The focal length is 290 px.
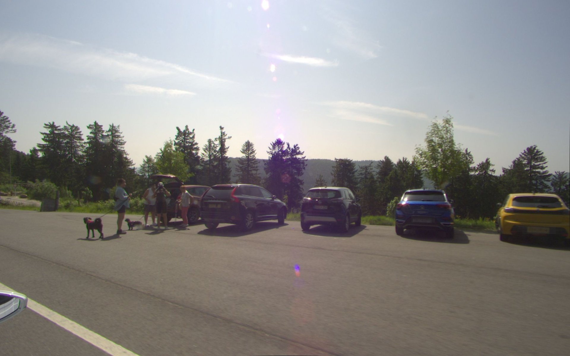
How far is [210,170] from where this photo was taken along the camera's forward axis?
76944mm

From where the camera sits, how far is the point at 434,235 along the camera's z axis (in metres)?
10.1

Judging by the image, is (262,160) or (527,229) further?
(262,160)

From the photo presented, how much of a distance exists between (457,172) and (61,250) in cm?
1476

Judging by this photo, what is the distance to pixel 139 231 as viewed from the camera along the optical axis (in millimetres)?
10006

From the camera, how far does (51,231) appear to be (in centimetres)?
996

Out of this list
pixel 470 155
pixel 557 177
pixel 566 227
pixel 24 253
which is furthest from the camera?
pixel 470 155

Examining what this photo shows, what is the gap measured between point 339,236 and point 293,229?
2153mm

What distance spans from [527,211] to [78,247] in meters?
12.0

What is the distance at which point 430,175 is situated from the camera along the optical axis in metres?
14.0

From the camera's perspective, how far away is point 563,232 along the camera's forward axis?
7.68 metres

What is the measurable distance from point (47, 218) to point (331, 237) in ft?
46.5

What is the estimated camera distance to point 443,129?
538 inches

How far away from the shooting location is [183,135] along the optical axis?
262 feet

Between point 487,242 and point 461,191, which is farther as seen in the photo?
point 461,191

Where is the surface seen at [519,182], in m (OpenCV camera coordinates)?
(56.57, -0.18, 70.23)

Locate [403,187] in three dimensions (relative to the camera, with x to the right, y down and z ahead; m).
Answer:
(31.05, 1.10, 77.02)

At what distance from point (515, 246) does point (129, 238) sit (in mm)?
11035

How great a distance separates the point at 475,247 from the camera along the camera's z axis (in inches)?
308

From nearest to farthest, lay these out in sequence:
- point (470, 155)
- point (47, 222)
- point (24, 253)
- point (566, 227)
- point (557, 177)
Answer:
point (24, 253) < point (566, 227) < point (47, 222) < point (557, 177) < point (470, 155)

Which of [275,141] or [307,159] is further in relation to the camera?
[275,141]

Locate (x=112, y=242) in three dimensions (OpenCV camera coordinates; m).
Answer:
(-4.77, 1.56, 8.03)

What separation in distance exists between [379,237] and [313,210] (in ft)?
7.80
